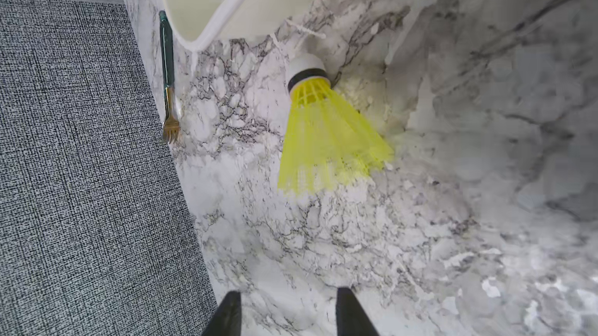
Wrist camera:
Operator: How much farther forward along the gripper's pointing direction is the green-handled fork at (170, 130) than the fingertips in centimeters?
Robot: 35.4 centimetres
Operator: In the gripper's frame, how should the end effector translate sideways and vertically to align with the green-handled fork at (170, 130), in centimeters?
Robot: Left: 20.1 centimetres, down: 6.8 centimetres
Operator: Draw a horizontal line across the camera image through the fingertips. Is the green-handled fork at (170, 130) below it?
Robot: No
